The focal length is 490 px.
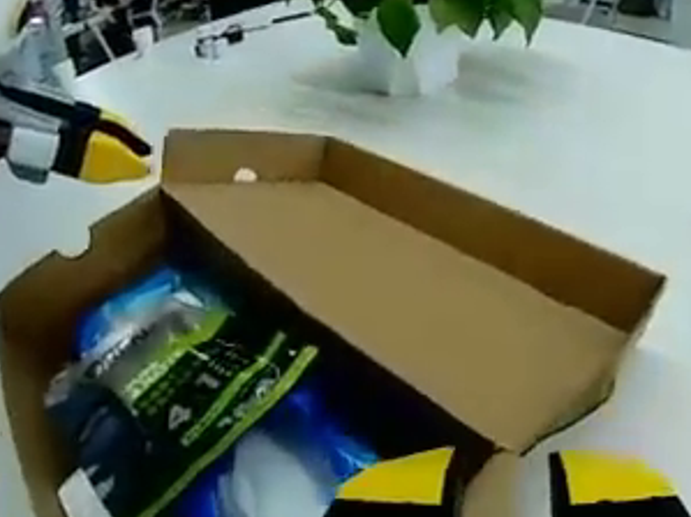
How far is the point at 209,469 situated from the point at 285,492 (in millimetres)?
32

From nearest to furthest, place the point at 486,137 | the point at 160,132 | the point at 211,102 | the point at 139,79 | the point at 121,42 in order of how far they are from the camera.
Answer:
the point at 486,137 < the point at 160,132 < the point at 211,102 < the point at 139,79 < the point at 121,42

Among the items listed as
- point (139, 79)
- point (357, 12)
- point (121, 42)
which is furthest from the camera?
point (121, 42)

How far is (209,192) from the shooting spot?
13.17 inches

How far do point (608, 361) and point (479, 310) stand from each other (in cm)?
7.1

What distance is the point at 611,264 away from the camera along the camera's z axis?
0.243 meters

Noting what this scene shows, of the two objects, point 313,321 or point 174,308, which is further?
point 174,308

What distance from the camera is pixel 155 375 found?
0.769ft

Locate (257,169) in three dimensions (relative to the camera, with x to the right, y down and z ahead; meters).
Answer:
(-0.073, -0.069, 0.384)

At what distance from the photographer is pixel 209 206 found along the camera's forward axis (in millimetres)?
306

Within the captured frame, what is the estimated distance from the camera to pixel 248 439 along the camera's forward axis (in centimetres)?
19.7

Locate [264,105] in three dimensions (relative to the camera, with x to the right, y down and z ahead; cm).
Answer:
(-12.8, -21.9, 68.9)

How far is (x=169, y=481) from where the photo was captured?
175mm

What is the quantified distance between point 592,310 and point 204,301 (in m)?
0.232

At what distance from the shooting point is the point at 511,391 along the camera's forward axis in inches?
6.79

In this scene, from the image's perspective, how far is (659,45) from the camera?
0.723 meters

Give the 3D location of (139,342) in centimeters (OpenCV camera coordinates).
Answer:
(-12.6, 4.9, 27.0)

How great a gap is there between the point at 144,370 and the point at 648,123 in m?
0.557

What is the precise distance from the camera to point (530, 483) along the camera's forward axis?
0.208 metres

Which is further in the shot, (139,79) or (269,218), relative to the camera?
(139,79)

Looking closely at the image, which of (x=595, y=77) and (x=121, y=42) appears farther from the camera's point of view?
(x=121, y=42)

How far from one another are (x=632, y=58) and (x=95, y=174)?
0.795m

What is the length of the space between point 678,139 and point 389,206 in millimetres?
347
